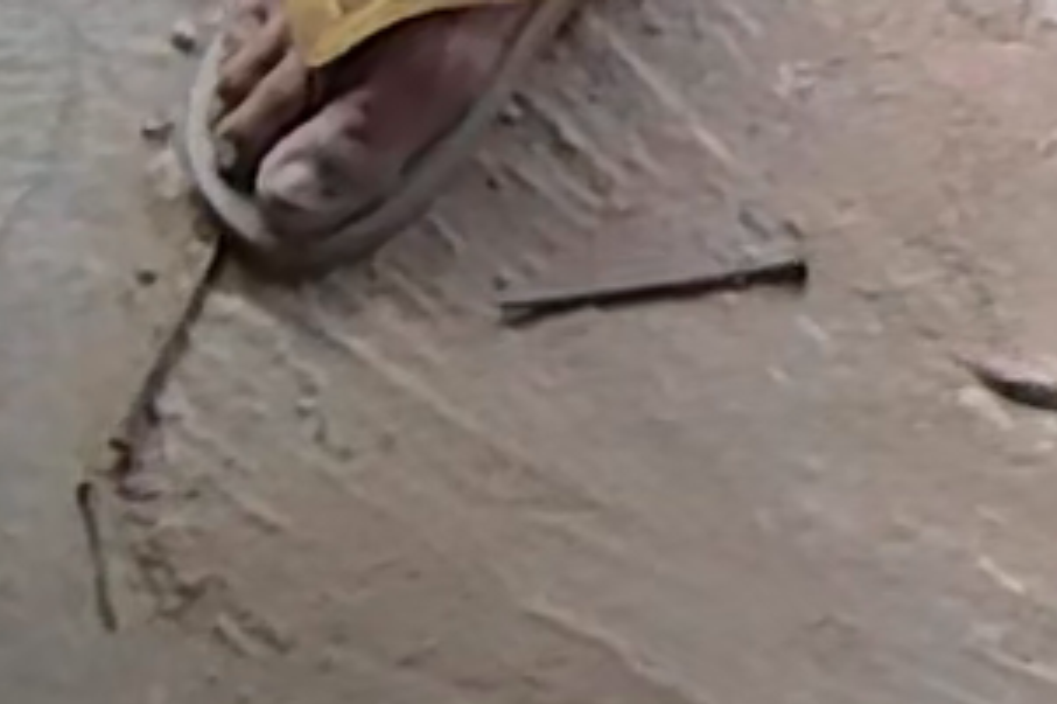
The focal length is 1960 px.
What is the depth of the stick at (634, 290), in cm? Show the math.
Edge pixels: (498, 311), (808, 268)
True size ≈ 10.1 cm
Apparent size = √((808 - 498)² + (311 - 268)²) = 313 px
Distance = focal length · true size / apparent size = 1960 · 10.1 / 313 = 63.2 cm
